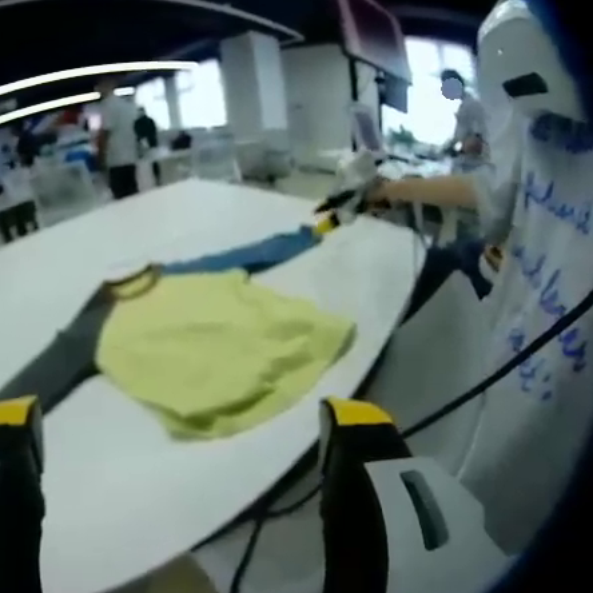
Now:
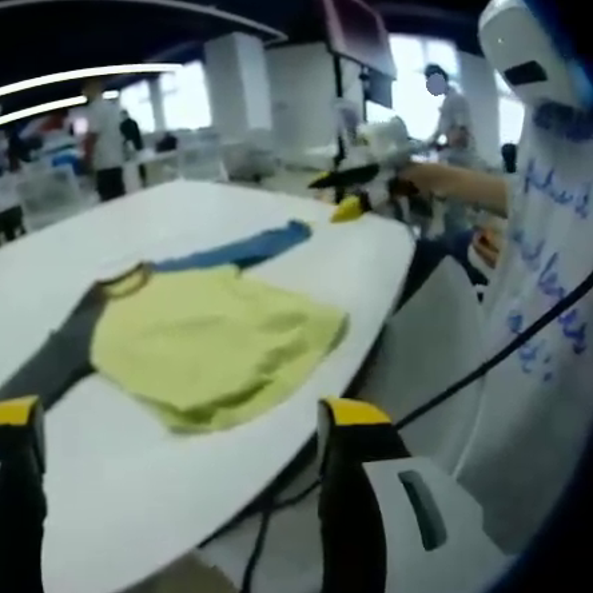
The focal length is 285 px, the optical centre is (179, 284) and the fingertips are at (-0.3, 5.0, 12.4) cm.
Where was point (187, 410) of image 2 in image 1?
[188, 416]
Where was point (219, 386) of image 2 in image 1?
[222, 393]
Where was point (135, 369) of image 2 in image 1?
[140, 372]
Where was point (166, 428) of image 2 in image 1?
[167, 432]
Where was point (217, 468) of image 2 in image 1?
[215, 473]
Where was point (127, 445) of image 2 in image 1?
[128, 448]
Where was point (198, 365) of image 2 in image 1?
[201, 371]
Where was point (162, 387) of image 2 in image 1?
[165, 392]
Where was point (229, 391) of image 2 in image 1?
[231, 399]
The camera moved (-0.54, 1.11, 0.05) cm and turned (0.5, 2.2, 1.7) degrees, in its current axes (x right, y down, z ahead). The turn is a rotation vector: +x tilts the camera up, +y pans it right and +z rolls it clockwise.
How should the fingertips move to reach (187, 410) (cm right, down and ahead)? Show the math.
In image 1: (188, 416)
Lens distortion: small
With the camera's turn undone = (188, 416) rotated by (-0.5, -2.2, -1.7) degrees = (181, 419)
Shift in y = 419 - 410 = 9 px, too small to triangulate
Depth ≈ 29.7 cm
Right of the camera ≈ 0.9 cm
Down from the camera ≈ 14.1 cm
Offset = (right, down, depth) - fingertips = (0.9, 14.1, 29.7) - (-0.3, 5.0, 12.4) = (1.2, 9.1, 17.3) cm
Between the fingers? no
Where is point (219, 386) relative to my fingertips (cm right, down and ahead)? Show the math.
In image 1: (222, 393)
Lens distortion: small
With the camera's turn undone = (222, 393) rotated by (-0.5, -2.2, -1.7) degrees = (214, 394)
Shift in y = 394 - 386 = 8 px, too small to triangulate
Depth ≈ 32.6 cm
Right of the camera ≈ 4.9 cm
Down from the camera ≈ 12.3 cm
Offset = (right, down, depth) - fingertips = (4.9, 12.3, 32.6) - (-0.3, 5.0, 12.4) = (5.2, 7.3, 20.2) cm
Between the fingers? no
